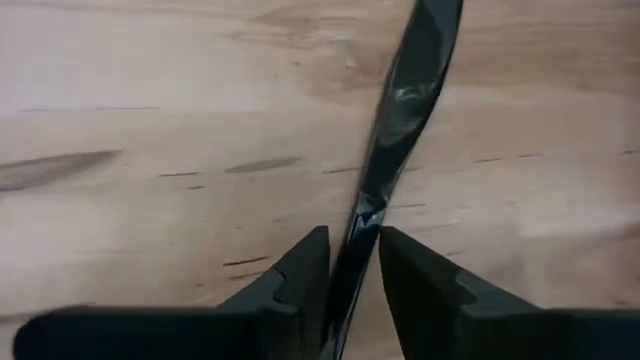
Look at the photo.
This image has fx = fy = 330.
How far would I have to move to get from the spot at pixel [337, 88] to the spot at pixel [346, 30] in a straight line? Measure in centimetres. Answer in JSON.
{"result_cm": 2.1}
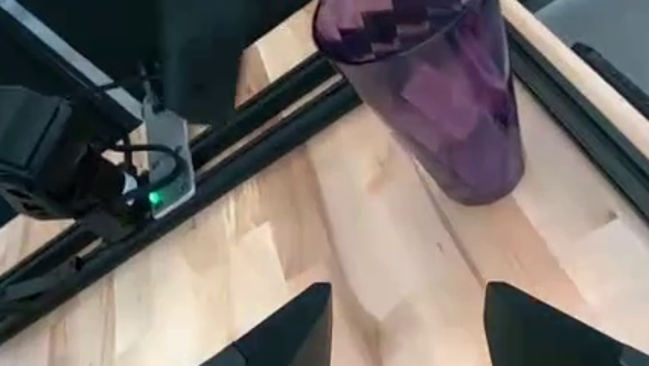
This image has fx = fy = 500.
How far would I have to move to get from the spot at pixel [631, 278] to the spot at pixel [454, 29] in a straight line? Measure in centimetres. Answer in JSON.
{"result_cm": 16.9}
